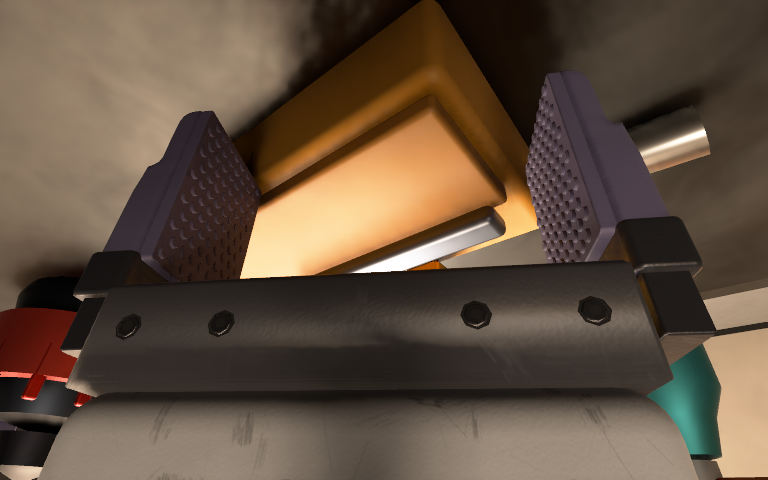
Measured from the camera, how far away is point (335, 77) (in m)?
0.145

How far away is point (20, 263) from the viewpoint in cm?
29.3

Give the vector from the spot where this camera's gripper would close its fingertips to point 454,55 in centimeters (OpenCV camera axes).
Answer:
(2.3, -2.6, -0.4)

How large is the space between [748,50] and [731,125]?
0.126ft

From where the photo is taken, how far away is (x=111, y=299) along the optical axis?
7.5cm

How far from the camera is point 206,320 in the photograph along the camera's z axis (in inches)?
2.74

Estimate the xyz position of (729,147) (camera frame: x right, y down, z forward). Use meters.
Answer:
(0.159, -0.043, 0.183)

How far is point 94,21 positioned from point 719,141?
10.28 inches

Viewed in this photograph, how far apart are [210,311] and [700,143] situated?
181mm

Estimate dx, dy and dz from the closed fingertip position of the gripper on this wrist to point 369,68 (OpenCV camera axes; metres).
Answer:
(-0.004, -0.025, 0.003)

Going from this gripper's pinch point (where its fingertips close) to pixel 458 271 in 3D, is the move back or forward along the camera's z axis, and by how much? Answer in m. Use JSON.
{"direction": "back", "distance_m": 0.060}

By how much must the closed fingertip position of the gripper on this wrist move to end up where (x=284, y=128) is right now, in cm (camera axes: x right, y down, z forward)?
(-3.7, -1.1, 2.5)

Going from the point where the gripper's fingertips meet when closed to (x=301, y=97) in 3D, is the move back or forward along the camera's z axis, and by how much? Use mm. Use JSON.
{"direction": "forward", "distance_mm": 29}

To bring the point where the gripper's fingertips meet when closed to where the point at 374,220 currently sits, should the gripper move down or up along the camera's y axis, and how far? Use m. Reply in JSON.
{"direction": "down", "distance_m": 0.024}

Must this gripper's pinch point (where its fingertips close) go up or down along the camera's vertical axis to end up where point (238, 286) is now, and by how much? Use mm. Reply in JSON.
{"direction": "down", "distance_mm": 40}

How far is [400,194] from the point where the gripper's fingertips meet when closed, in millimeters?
19

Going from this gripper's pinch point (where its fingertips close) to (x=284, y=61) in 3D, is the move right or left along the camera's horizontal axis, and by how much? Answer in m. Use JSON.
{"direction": "left", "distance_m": 0.037}

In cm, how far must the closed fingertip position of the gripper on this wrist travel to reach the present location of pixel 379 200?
2.1

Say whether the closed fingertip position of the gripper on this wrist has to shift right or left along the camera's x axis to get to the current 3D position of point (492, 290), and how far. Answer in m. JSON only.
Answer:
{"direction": "right", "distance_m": 0.019}

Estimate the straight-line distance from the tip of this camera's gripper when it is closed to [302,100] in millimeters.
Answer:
47
